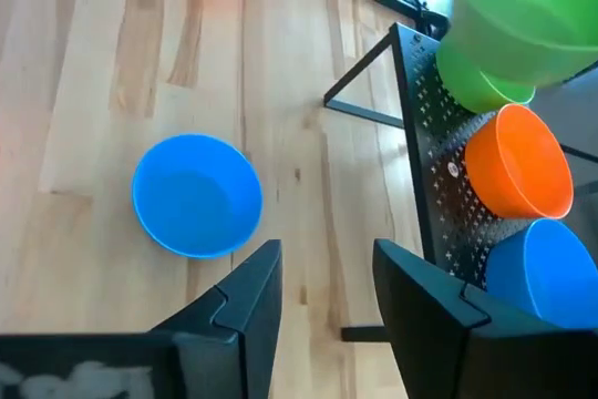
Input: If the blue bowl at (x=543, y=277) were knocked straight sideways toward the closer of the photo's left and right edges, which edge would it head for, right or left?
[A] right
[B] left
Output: A
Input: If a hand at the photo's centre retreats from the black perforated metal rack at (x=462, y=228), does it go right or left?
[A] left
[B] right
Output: A
